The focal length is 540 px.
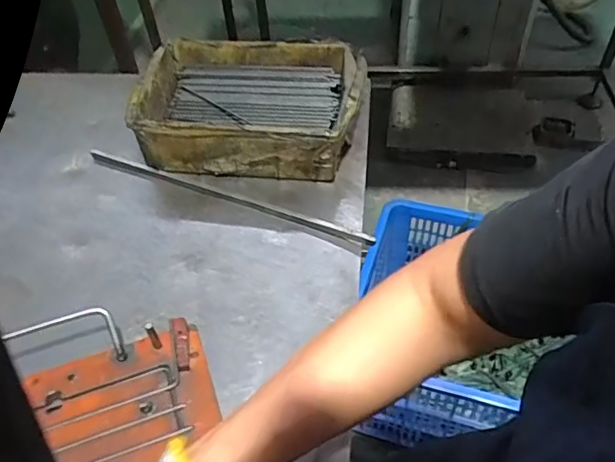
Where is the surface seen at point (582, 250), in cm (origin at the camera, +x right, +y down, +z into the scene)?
(13.2, 0.9, 25.9)

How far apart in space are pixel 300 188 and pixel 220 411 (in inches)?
10.51

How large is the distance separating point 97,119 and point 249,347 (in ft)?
1.331

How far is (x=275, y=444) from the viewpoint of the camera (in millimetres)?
319

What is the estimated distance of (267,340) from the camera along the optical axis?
1.620 ft

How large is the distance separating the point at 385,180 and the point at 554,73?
65.9 centimetres

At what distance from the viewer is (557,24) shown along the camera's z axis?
6.491ft

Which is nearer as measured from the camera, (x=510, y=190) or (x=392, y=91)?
(x=510, y=190)

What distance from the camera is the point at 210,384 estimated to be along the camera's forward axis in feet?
1.513

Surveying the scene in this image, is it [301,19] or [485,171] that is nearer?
[485,171]

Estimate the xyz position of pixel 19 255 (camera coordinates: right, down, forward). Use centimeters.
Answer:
(-29.3, 2.5, 55.2)

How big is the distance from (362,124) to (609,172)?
0.470 m

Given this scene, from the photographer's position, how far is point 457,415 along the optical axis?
0.934 metres

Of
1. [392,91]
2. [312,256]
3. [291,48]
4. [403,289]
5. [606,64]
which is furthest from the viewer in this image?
[392,91]

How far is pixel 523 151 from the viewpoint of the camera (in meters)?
1.599

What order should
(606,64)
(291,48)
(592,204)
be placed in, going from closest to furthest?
(592,204), (291,48), (606,64)

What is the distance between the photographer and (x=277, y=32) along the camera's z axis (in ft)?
8.029

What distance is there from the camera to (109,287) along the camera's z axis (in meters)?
0.533

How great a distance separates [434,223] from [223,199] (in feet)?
2.181

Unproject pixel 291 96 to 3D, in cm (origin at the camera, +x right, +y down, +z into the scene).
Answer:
(-2.1, -16.8, 67.8)

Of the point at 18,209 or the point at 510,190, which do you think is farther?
the point at 510,190

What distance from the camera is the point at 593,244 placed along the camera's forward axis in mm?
253

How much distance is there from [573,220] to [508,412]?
69.3 centimetres
